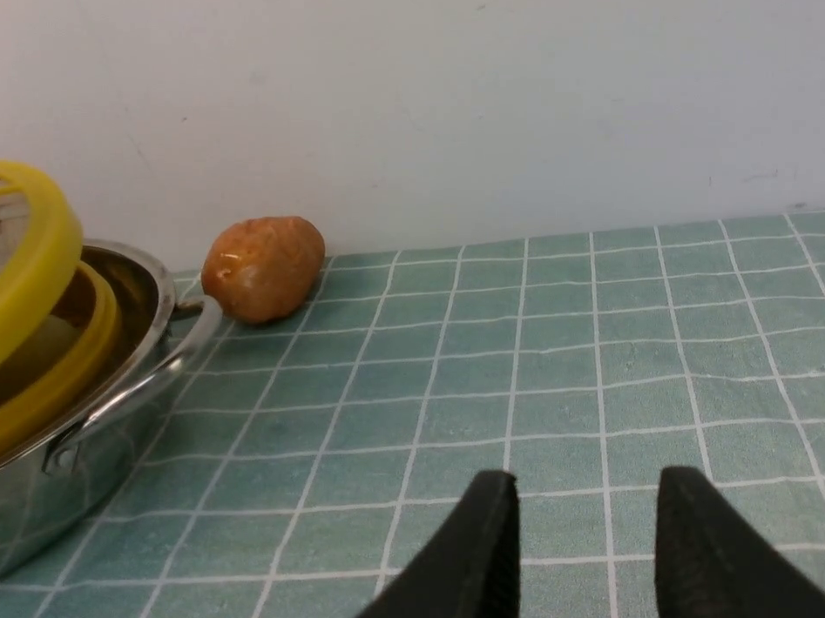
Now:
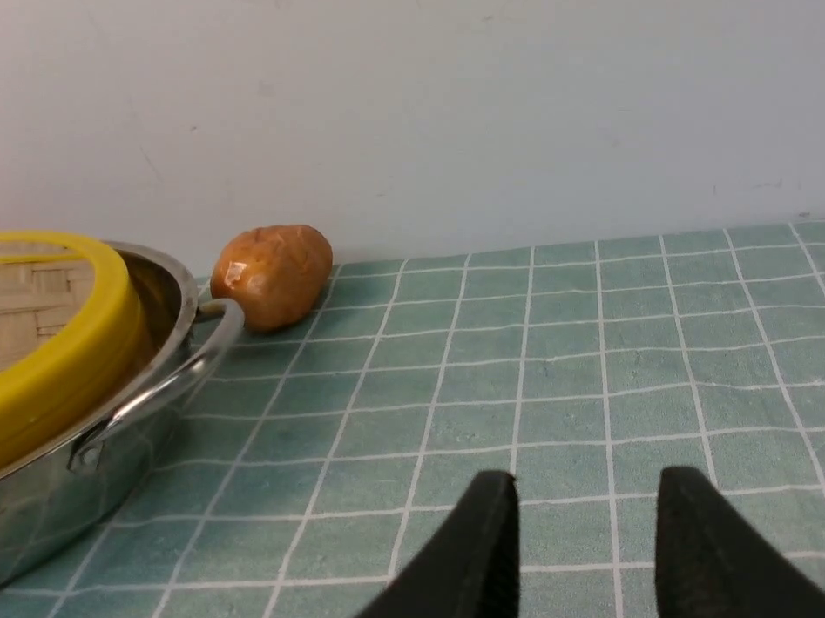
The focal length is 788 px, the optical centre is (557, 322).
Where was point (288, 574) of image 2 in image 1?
[280, 569]
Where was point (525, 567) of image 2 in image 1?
[522, 563]
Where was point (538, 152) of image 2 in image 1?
[532, 143]
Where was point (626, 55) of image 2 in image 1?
[620, 44]
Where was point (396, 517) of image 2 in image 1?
[389, 510]
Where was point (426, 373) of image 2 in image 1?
[419, 366]
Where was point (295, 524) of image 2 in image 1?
[287, 518]
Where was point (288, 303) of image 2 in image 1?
[280, 295]
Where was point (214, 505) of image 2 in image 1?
[206, 499]
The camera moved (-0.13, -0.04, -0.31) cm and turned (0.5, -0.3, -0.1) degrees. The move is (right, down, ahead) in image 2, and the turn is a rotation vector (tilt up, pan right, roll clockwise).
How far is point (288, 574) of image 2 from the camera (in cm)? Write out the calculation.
Match in image 1: (280, 569)
Lens distortion: small
With the camera's turn undone = (280, 569) rotated by (-0.5, 0.3, 0.1) degrees = (283, 576)
Parallax in x = 283 - 288 = -5 px, too small to triangulate
Estimated depth ≈ 34.5 cm
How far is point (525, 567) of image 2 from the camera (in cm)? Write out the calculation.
Match in image 1: (522, 563)
Lens distortion: small
With the camera's turn undone = (522, 563) rotated by (-0.5, 0.3, 0.1) degrees = (526, 570)
Parallax in y = 570 - 567 = 3 px, too small to triangulate
Estimated depth ≈ 33.4 cm
